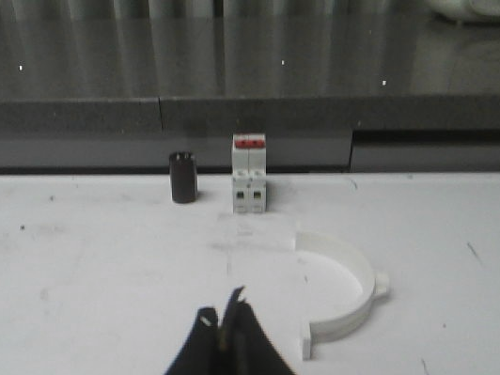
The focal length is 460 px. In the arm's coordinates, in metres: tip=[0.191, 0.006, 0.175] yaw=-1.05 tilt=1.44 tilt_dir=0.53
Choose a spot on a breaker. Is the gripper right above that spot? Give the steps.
Breaker: at (249, 148)
Where the gripper would land: below the picture
Gap right in the picture ≈ 0.023 m
Gap up in the picture ≈ 0.364 m
Picture right, in the arm's axes = (cos(yaw), sin(yaw)) = (cos(-1.05), sin(-1.05)) = (0.498, -0.867)
Picture up, in the arm's axes = (-sin(yaw), cos(yaw)) = (0.867, 0.498)
Move = gap right * picture right + gap up * picture up = 0.023 * (0.498, -0.867) + 0.364 * (0.867, 0.498) = (0.327, 0.161) m
New position = tip + move = (0.191, 0.006) + (0.327, 0.161) = (0.518, 0.167) m
Distance to move = sqrt(0.327^2 + 0.161^2) = 0.364 m
Lined up (within 0.02 m)? 0.364 >= 0.02, so no
